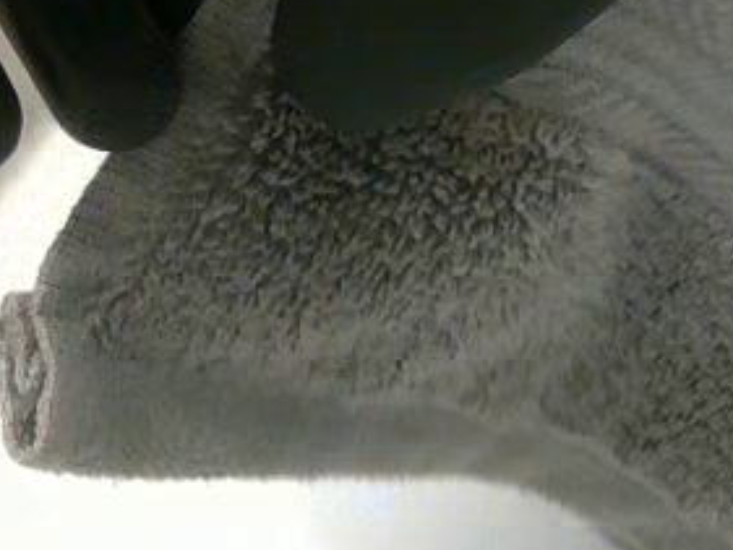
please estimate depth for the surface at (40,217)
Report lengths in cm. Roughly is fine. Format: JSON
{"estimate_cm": 71}

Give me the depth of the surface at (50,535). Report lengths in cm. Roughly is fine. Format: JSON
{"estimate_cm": 53}

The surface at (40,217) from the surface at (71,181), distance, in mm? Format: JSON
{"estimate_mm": 34}

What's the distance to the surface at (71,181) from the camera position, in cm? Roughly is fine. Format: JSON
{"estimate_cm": 71}

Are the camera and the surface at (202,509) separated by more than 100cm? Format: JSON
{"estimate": false}

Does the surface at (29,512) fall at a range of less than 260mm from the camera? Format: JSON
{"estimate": false}

